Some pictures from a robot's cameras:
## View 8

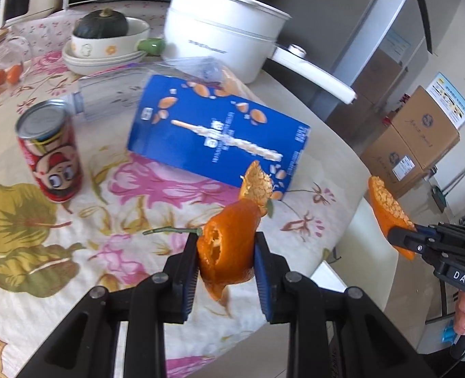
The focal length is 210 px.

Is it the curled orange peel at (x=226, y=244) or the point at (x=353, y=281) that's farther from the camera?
point at (x=353, y=281)
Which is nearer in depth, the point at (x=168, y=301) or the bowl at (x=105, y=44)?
point at (x=168, y=301)
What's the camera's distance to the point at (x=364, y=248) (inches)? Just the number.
17.3
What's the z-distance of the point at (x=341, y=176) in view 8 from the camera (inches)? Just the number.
13.0
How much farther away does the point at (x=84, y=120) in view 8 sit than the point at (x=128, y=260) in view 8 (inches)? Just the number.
2.3
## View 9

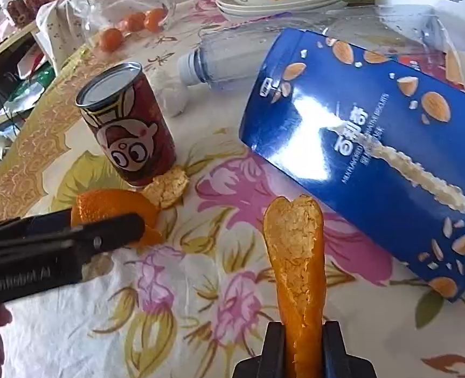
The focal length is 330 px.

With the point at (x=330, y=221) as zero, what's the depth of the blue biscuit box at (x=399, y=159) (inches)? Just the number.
-1.8
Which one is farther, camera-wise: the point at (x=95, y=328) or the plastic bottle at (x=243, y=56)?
plastic bottle at (x=243, y=56)
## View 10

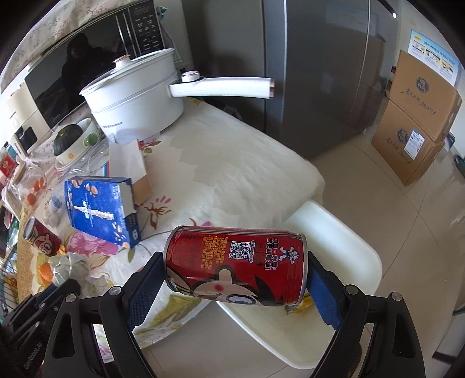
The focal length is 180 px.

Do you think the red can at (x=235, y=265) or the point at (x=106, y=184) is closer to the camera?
red can at (x=235, y=265)
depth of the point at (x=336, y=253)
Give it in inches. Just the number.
11.8
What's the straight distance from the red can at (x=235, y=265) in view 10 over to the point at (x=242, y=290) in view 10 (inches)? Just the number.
0.6
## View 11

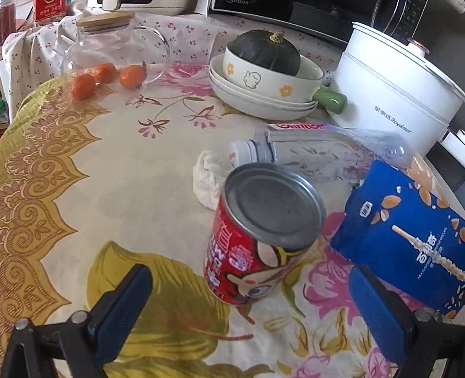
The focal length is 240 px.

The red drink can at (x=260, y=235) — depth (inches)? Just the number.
3.7
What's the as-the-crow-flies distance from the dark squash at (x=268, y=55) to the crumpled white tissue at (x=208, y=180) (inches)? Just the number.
7.6
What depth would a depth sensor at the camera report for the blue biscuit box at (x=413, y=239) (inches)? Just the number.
6.1
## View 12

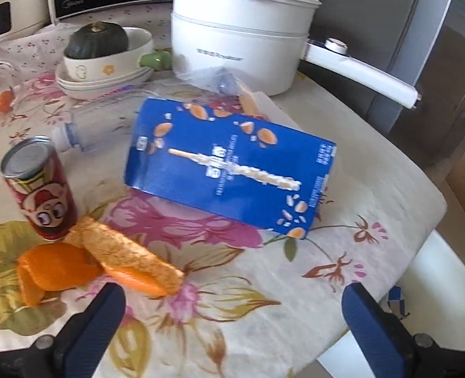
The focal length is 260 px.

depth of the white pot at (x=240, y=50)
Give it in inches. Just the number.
12.7
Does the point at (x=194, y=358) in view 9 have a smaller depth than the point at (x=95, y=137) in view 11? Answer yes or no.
yes
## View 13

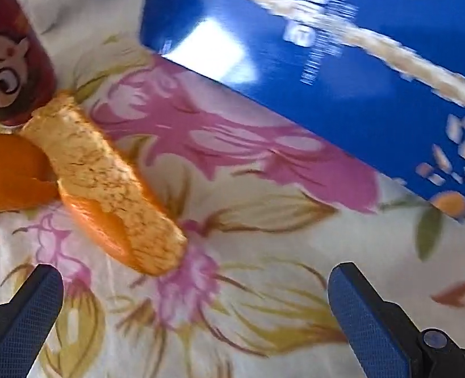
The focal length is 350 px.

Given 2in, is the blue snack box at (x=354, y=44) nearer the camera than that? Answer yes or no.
no
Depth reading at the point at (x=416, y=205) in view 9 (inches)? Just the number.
5.5
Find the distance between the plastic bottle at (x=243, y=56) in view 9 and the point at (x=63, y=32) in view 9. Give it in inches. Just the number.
22.7
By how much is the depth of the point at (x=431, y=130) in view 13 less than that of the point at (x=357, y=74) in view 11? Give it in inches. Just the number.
6.4
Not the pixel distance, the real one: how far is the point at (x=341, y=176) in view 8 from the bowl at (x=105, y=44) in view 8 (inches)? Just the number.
17.8
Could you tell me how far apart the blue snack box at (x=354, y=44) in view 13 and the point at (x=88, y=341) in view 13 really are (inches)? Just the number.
6.3
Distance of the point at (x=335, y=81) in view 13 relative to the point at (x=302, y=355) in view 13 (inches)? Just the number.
4.1
